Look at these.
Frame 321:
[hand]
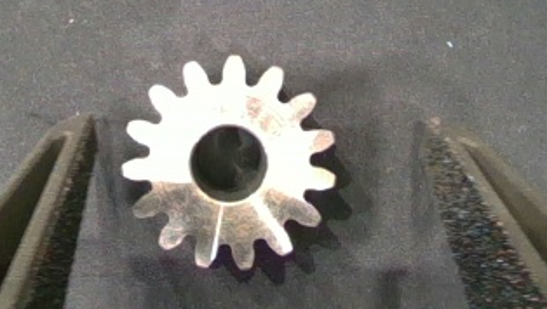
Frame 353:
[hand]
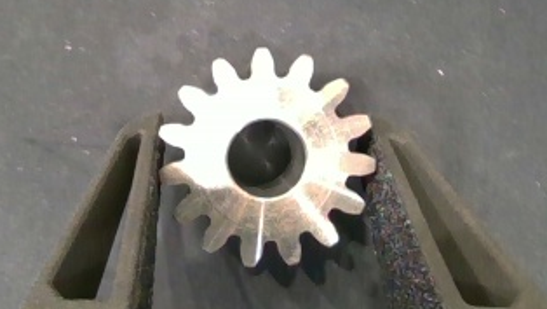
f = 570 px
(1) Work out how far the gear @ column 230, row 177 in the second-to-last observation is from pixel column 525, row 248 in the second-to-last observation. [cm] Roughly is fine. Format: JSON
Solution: {"answer_cm": 6}
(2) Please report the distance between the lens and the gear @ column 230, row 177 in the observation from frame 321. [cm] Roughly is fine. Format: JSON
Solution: {"answer_cm": 13}
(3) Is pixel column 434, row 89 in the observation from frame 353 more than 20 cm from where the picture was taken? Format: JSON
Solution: {"answer": false}
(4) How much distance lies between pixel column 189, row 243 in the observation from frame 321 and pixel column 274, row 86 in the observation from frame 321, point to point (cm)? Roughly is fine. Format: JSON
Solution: {"answer_cm": 5}
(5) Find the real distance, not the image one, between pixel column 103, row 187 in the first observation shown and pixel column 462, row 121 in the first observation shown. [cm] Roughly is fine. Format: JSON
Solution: {"answer_cm": 9}
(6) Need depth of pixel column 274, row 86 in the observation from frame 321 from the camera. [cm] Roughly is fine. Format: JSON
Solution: {"answer_cm": 11}
